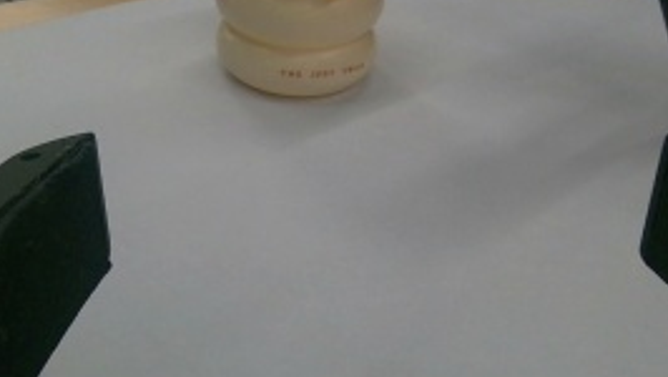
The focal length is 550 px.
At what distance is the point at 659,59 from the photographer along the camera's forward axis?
16.53 inches

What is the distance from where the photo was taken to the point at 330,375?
197mm

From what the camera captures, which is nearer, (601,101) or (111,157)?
(111,157)

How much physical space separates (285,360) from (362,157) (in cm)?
12.8

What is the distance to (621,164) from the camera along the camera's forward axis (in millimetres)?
309

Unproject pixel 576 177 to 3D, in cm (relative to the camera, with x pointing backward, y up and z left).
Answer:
(-29.8, 0.7, -13.0)

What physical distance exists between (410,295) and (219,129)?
0.474ft

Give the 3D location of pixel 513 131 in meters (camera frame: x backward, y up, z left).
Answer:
(-0.326, 0.034, -0.106)

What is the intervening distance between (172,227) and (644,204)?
0.770 feet

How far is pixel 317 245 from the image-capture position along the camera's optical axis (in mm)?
244

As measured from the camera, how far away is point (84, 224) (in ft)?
0.26

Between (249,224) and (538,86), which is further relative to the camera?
(538,86)

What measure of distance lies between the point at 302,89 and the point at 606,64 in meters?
0.24

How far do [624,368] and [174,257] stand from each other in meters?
0.18

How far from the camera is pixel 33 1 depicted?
1.505ft

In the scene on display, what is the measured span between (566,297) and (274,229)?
127mm

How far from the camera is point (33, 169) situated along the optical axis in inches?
2.90

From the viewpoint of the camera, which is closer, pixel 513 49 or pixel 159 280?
pixel 159 280

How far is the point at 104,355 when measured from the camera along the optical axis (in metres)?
0.19

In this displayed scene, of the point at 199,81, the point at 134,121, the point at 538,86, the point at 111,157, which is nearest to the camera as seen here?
the point at 111,157

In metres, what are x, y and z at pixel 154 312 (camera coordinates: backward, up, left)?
(-0.209, -0.047, 0.068)

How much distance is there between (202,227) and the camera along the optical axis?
0.805 feet

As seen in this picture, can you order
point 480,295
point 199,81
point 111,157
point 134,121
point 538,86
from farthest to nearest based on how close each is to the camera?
1. point 538,86
2. point 199,81
3. point 134,121
4. point 111,157
5. point 480,295
